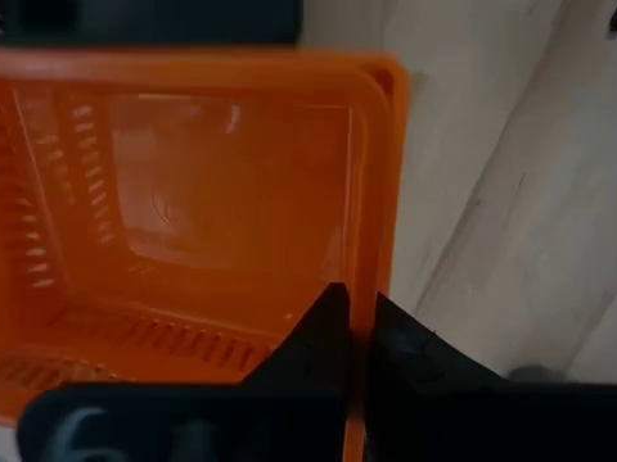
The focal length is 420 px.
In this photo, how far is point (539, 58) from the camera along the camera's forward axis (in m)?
0.31

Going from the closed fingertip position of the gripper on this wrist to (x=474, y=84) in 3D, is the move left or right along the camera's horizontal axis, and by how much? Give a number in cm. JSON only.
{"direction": "right", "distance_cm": 11.6}

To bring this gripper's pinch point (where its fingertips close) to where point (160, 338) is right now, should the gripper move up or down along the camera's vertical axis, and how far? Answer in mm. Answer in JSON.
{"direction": "down", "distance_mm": 27}

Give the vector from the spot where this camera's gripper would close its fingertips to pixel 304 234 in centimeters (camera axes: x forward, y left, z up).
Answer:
(6.4, 1.4, 1.9)

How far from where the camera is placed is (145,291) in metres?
0.20

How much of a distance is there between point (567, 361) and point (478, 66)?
257mm

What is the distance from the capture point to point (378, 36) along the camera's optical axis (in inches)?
12.62

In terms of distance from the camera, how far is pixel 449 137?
1.074 ft

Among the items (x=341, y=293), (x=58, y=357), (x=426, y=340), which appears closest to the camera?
(x=426, y=340)

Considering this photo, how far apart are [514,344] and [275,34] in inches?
12.81

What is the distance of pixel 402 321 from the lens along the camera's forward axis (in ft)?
0.27

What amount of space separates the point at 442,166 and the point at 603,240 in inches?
5.58

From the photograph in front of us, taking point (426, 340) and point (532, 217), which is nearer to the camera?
point (426, 340)

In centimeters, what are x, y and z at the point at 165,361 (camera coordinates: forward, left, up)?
(17.5, 6.0, -5.5)

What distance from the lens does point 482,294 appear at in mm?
348

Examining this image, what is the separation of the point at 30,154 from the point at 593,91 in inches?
14.36

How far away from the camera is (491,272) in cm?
34.3

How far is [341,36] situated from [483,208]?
17.8 centimetres

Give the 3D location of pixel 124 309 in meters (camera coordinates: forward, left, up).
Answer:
(0.199, 0.088, -0.038)

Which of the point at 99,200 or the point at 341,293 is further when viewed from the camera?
the point at 99,200

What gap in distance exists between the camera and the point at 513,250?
0.34 m

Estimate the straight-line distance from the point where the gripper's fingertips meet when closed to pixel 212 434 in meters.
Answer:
0.08

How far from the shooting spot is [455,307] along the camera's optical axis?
13.90 inches

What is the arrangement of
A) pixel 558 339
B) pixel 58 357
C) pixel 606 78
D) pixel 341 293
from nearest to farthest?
pixel 341 293 < pixel 58 357 < pixel 606 78 < pixel 558 339

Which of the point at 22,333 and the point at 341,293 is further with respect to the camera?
the point at 22,333

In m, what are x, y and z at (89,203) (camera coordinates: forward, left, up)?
(0.190, 0.099, 0.013)

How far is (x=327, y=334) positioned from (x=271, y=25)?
1.021ft
